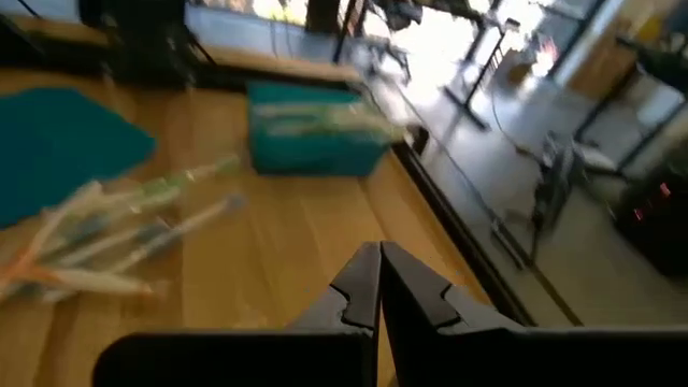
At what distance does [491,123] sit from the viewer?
3.10 m

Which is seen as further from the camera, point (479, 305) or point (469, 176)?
point (469, 176)

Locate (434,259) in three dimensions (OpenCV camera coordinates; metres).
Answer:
(0.101, 0.080, 0.422)

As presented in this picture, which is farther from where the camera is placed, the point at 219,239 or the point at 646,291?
the point at 646,291

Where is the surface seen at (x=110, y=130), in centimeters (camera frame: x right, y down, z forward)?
(-29.0, -7.6, 41.7)

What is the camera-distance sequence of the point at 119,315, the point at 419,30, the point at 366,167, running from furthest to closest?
the point at 419,30 → the point at 366,167 → the point at 119,315

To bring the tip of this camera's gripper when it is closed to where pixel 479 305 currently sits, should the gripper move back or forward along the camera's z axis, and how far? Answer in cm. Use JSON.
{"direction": "back", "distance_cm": 4.3}

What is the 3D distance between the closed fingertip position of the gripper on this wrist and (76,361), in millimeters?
258

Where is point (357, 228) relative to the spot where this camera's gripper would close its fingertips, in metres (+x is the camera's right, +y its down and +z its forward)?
(-0.003, 0.024, 0.313)

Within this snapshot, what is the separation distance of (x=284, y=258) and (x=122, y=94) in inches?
13.51

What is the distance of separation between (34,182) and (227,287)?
0.710 feet

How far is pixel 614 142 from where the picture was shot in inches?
127.90

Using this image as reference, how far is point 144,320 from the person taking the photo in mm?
272

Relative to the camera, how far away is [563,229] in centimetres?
218.0

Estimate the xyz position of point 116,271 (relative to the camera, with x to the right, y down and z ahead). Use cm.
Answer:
(-19.6, 6.5, 28.9)

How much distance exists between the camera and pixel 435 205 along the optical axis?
19.44 inches

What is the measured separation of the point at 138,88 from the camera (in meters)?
0.50

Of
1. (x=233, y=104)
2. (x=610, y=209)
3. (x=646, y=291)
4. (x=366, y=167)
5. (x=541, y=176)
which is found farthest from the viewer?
(x=610, y=209)

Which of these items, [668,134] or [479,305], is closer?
[479,305]

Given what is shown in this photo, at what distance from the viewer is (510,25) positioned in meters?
2.52

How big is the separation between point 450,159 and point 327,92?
204.8 cm

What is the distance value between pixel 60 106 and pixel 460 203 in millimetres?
1915

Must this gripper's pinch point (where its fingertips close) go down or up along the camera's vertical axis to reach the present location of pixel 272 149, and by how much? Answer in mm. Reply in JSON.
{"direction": "up", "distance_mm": 70}

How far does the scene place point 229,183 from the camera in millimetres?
414

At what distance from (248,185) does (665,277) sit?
2.74 meters

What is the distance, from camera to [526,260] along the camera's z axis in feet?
5.96

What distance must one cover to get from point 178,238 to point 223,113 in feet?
0.81
